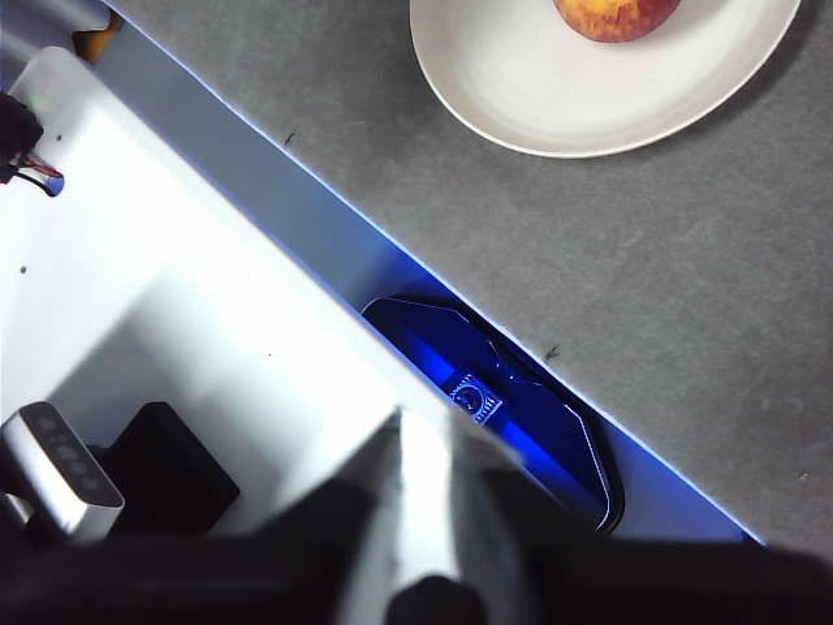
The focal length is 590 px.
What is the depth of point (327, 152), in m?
0.376
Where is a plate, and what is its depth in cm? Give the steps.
Location: (572, 91)
Endpoints: (426, 79), (750, 79)
Apparent size = 750 - 426 = 324 px
Physical size ≈ 16.5 cm
Distance = focal length · physical size / apparent size = 590 · 16.5 / 324 = 30.0 cm
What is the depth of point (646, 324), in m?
0.301
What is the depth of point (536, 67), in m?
0.333
